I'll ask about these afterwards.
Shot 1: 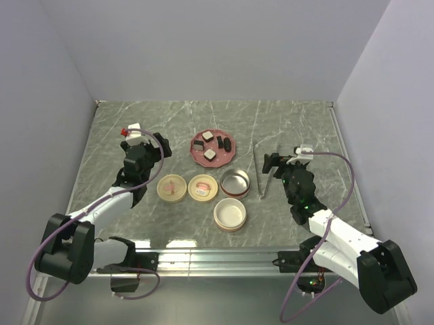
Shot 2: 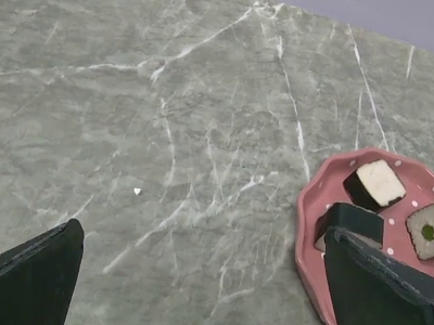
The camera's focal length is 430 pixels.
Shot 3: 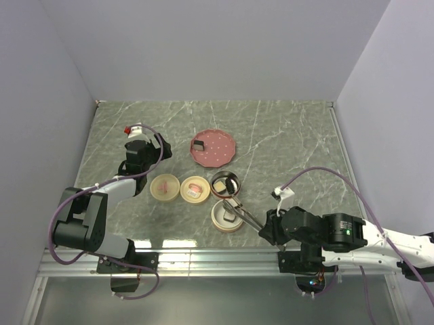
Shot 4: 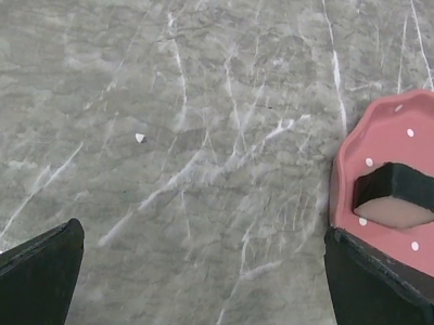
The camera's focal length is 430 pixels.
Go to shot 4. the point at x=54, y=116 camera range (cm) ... 23.8
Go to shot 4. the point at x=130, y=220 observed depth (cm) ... 23.5
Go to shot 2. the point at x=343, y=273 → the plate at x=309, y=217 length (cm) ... 22.3
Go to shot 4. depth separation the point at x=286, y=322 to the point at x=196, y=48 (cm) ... 3.8
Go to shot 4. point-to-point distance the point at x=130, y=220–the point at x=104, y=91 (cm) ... 7.9
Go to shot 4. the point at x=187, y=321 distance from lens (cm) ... 22.8
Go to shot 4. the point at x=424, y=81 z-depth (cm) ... 36.0
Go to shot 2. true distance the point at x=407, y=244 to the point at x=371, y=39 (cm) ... 26.5
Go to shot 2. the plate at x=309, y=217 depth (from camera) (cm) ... 34.5
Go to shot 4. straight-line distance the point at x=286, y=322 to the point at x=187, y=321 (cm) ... 6.2
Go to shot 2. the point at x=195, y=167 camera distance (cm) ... 34.7
